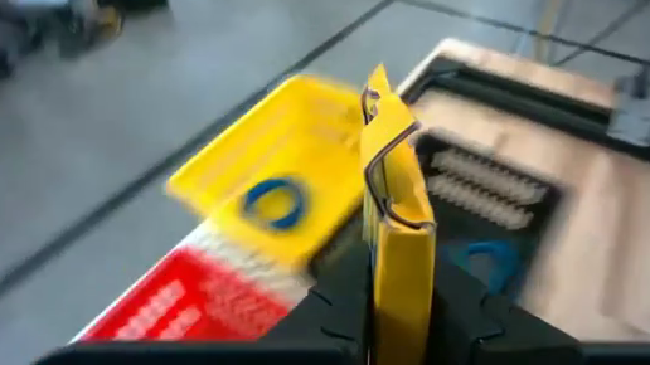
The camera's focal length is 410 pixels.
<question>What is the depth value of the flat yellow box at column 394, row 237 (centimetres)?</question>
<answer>It's about 7cm away.</answer>
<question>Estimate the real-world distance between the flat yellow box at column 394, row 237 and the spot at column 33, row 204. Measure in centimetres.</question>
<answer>Close to 202cm.</answer>
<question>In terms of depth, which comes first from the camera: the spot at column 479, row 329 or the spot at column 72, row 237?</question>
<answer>The spot at column 479, row 329 is nearer.</answer>
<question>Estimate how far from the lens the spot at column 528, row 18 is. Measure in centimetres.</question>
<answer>Depth: 264cm.</answer>
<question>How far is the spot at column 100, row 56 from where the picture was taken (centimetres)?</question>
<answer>Its depth is about 253cm.</answer>
